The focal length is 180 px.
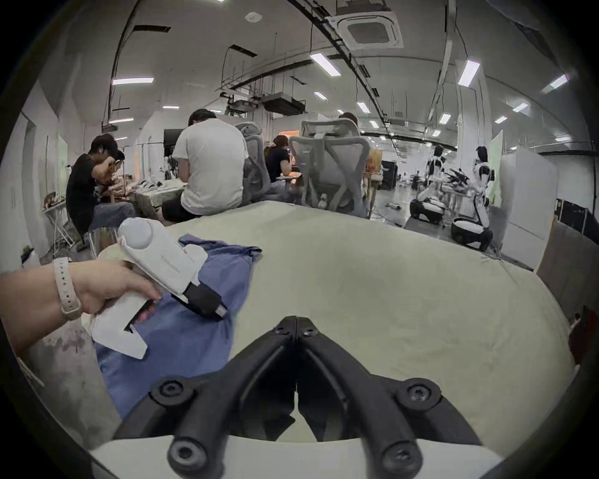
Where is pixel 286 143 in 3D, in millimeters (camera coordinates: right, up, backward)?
(-139, 1053, -1768)

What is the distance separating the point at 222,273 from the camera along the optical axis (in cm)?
40.9

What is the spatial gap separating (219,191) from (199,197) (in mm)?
132

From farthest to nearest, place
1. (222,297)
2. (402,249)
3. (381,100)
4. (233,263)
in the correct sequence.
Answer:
(381,100), (402,249), (233,263), (222,297)

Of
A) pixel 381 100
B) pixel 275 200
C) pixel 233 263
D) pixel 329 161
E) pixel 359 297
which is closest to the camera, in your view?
pixel 359 297

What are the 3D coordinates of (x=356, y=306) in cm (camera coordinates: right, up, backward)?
(12.2, -14.2, -35.1)

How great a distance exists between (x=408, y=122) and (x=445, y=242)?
7.90 m

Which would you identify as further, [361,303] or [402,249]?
[402,249]

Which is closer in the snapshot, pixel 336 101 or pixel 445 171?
pixel 445 171

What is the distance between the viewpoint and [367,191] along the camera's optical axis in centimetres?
126.4

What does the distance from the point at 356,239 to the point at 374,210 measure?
9.779 feet

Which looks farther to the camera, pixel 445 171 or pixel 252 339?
pixel 445 171

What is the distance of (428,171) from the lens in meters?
2.68

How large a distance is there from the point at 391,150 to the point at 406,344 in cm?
811.2

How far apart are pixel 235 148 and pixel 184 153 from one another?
1.084 feet

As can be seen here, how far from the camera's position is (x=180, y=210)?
0.98m

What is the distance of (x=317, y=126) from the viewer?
85.7 cm

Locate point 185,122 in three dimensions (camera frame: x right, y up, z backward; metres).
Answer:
(-4.272, 4.375, -4.775)

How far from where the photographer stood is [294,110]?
19.351 ft

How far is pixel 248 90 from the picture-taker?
5265 millimetres

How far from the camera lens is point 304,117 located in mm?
6082

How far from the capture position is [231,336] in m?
0.26

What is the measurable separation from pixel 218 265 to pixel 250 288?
0.12 metres
